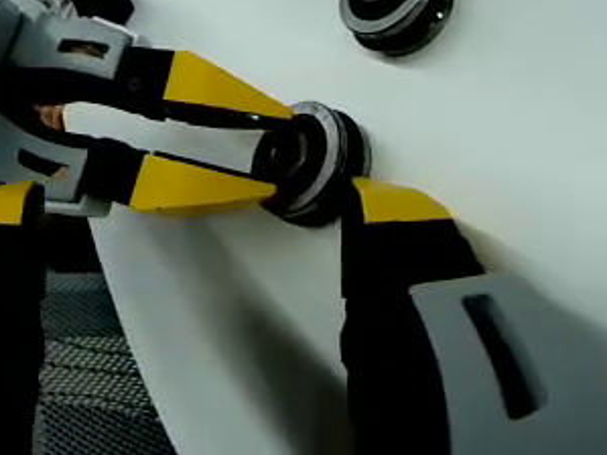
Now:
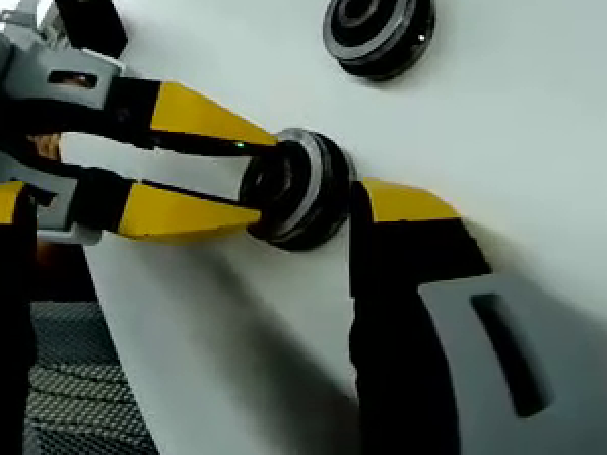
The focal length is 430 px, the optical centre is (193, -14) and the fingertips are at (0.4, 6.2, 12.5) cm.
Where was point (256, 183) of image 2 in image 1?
[270, 157]
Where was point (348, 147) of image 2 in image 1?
[364, 123]
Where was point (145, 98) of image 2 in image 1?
[157, 68]
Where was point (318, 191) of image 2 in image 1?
[334, 167]
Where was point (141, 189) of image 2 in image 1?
[153, 161]
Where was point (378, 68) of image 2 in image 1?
[394, 43]
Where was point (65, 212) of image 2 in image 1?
[75, 184]
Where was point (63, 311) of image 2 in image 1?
[67, 283]
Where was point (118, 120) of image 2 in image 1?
[130, 90]
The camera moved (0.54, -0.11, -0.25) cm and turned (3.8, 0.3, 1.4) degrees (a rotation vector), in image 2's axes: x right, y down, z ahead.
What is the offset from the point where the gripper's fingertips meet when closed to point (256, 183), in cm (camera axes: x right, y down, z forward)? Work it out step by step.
In image 1: (270, 157)
Lens distortion: large, but it has little effect on this depth
Corrected for the turn = (270, 157) rotated by (-3.8, -0.3, -1.4) degrees = (275, 189)
Shift in x = 275 − 256 = 19 px
Pixels from centre = 275 − 193 = 82 px
Depth = (focal length × move right − pixels from centre × move ahead) / shift = (430 × 0.54 − 82 × (-0.25)) / 19 = (232.2 − (-20.5)) / 19 = 252.7 / 19 = 13.3 cm
Right of the camera ≈ 2.1 cm
Down from the camera ≈ 6.6 cm
Offset = (right, down, depth) − fingertips = (2.1, 6.6, 13.3) − (0.4, 6.2, 12.5) = (1.7, 0.4, 0.8) cm
Is that point where the fingertips would close? maybe
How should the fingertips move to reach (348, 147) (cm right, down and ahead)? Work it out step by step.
In image 1: (364, 123)
Lens distortion: large, but it has little effect on this depth
Corrected for the turn = (364, 123) rotated by (-3.8, -0.3, -1.4) degrees = (369, 150)
Shift in x = 369 − 348 = 21 px
Pixels from centre = 369 − 193 = 176 px
Depth = (focal length × move right − pixels from centre × move ahead) / shift = (430 × 0.54 − 176 × (-0.25)) / 21 = (232.2 − (-44)) / 21 = 276.2 / 21 = 13.2 cm
Right of the camera ≈ 5.2 cm
Down from the camera ≈ 5.4 cm
Offset = (right, down, depth) − fingertips = (5.2, 5.4, 13.2) − (0.4, 6.2, 12.5) = (4.8, -0.8, 0.7) cm
Is that point where the fingertips would close? maybe
